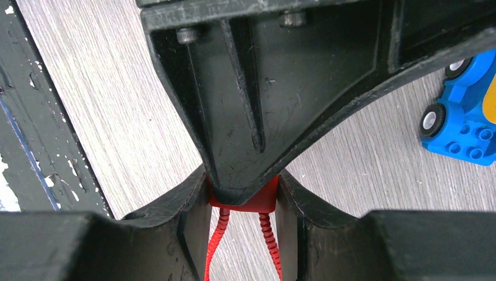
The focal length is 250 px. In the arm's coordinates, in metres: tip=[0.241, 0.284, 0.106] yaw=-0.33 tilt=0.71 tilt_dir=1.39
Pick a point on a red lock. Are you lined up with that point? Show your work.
Red lock: pixel (261, 199)
Spot straight below the gripper: (244, 169)
Offset right in the image ≈ 0.012 m
Offset up in the image ≈ -0.005 m
Image right, in the arm's axes = (cos(yaw), sin(yaw)) = (cos(-0.33), sin(-0.33)) = (0.946, -0.324)
Image up, in the arm's axes = (-sin(yaw), cos(yaw)) = (0.324, 0.946)
Move = offset right × image right + offset up × image up = 0.012 × (0.946, -0.324) + (-0.005) × (0.324, 0.946) = (0.010, -0.009) m
Goal = tip + move = (0.241, 0.284) + (0.010, -0.009) = (0.251, 0.275) m
Distance to move = √(0.010² + (-0.009)²) = 0.013 m
Lined up (within 0.02 m)? 0.013 < 0.02, so yes
